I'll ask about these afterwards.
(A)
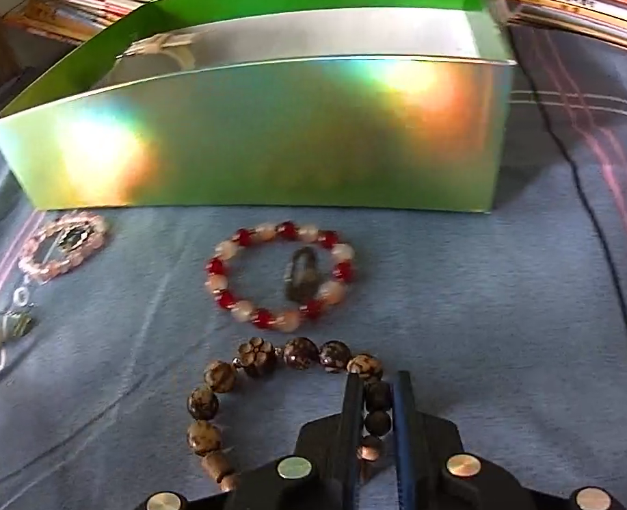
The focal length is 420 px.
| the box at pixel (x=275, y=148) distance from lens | 17 cm |
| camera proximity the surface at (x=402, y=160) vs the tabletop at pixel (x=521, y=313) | The tabletop at pixel (x=521, y=313) |
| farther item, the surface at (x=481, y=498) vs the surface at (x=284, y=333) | The surface at (x=284, y=333) |
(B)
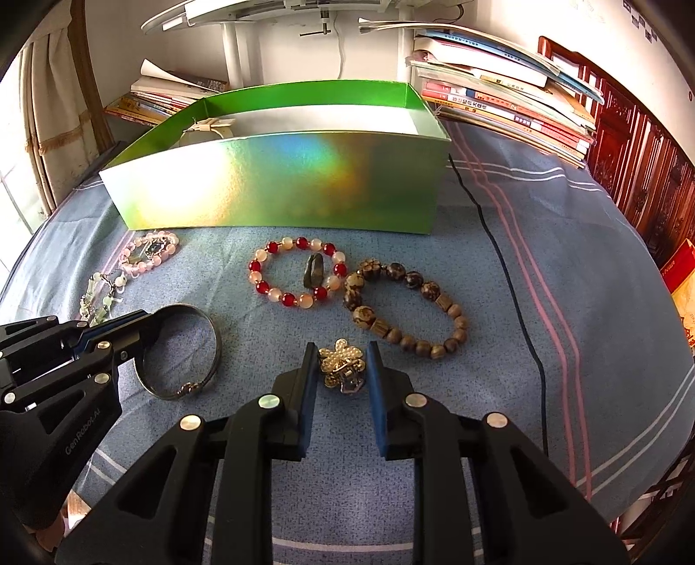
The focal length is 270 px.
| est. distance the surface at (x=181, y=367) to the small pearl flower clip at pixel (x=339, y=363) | 9 cm |
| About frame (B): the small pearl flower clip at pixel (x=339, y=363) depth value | 11 cm |
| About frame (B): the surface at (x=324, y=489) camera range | 9 cm |
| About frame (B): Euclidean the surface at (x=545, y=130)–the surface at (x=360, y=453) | 47 cm |
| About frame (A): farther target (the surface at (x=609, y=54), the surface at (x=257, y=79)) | The surface at (x=609, y=54) |
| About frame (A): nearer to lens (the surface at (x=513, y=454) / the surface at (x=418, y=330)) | The surface at (x=513, y=454) |
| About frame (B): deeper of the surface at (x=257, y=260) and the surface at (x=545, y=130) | The surface at (x=545, y=130) |
